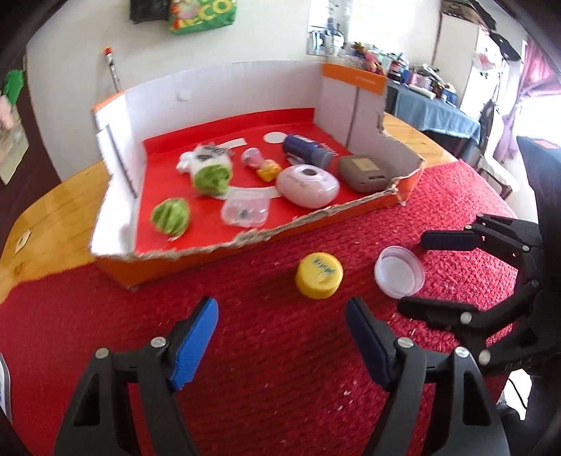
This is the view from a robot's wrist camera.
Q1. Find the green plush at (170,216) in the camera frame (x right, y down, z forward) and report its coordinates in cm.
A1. -7.8, -1.9, 13.8

